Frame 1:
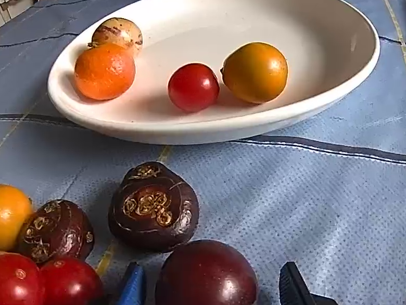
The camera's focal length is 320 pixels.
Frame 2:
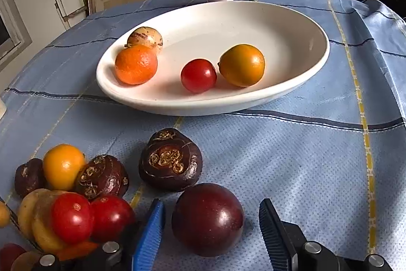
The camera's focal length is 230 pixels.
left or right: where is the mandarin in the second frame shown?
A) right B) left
B
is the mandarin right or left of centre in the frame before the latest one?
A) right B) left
B
